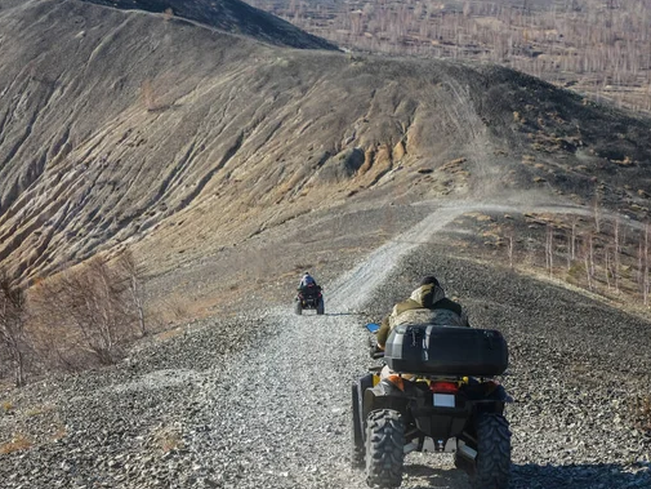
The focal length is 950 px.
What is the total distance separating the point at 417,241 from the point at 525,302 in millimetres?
13896

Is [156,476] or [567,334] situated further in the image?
[567,334]

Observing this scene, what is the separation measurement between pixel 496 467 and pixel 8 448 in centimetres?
1059

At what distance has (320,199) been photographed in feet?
243

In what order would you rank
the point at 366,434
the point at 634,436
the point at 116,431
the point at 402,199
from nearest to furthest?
the point at 366,434
the point at 634,436
the point at 116,431
the point at 402,199

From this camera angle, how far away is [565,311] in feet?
131

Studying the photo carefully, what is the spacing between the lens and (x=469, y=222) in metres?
60.3

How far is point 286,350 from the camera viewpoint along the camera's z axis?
2358 cm

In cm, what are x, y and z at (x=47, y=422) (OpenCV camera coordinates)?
(-583, 372, 1986)

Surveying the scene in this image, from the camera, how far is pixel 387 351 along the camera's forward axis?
35.8ft

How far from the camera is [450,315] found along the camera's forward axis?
37.8 feet

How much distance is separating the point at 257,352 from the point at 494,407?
13.0 meters

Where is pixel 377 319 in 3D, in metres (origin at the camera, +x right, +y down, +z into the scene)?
(1.53, 2.23, 28.38)

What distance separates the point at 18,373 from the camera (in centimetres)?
3429

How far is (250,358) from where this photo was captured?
22.6 meters

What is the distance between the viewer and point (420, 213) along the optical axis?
6375cm

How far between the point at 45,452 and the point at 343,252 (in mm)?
37029

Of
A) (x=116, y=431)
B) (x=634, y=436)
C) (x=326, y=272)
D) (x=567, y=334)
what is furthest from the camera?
(x=326, y=272)

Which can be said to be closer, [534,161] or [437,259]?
[437,259]

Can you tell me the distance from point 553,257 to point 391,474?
47.6 meters

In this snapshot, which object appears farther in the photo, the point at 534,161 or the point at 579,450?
the point at 534,161

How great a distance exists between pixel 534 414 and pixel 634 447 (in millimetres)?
3023

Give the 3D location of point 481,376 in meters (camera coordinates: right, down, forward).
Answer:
(1.76, 1.48, 10.75)
